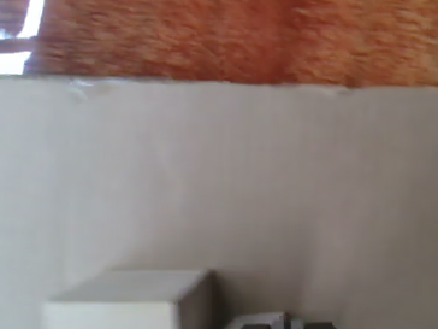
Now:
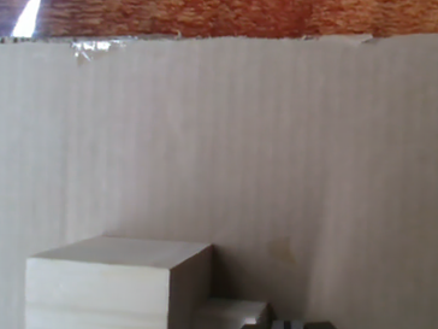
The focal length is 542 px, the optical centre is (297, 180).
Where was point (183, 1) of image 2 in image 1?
[171, 46]
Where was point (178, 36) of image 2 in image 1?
[168, 79]
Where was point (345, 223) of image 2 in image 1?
[318, 257]
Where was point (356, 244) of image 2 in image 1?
[328, 276]
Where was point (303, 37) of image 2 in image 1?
[283, 85]
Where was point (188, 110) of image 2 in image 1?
[175, 148]
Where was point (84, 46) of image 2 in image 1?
[81, 85]
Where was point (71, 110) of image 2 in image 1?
[66, 144]
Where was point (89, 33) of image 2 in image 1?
[84, 72]
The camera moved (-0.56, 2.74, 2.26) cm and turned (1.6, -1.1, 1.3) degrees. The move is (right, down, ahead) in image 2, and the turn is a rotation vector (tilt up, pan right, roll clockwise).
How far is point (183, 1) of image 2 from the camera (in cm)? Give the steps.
Same point in image 1: (171, 46)
Lens distortion: small
With the camera's turn undone = (171, 46) rotated by (-1.6, 1.1, -1.3) degrees = (180, 65)
Shift in y = 65 - 1 = 64 px
Pixels from centre = 65 - 180 = -115 px
Depth = (focal length · move down - pixels from centre · move ahead) / shift = (542 · 2.74 - (-115) · 2.26) / 64 = (1485.08 - (-259.9)) / 64 = 1744.98 / 64 = 27.3 cm
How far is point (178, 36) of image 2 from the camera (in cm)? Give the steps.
Same point in image 1: (168, 79)
Lens distortion: small
With the camera's turn undone = (168, 79) rotated by (-1.6, 1.1, -1.3) degrees = (177, 98)
Shift in y = 98 - 36 = 62 px
Pixels from centre = 98 - 180 = -82 px
Depth = (focal length · move down - pixels from centre · move ahead) / shift = (542 · 2.74 - (-82) · 2.26) / 62 = (1485.08 - (-185.32)) / 62 = 1670.4 / 62 = 26.9 cm
